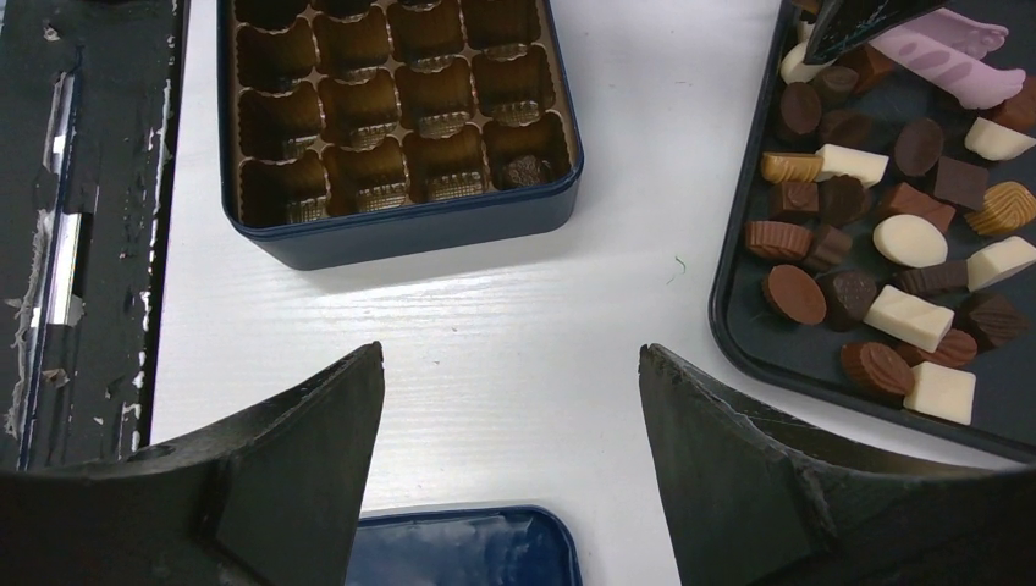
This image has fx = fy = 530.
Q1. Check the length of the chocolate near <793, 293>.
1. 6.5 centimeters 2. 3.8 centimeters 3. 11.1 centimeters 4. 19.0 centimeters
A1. 2.

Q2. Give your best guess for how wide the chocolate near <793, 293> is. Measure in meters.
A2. 0.027 meters

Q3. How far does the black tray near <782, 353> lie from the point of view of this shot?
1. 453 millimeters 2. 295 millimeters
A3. 2.

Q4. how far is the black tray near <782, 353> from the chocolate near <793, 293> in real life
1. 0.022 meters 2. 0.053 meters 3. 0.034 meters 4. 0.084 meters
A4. 3.

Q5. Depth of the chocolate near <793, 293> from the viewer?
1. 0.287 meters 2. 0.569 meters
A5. 1.

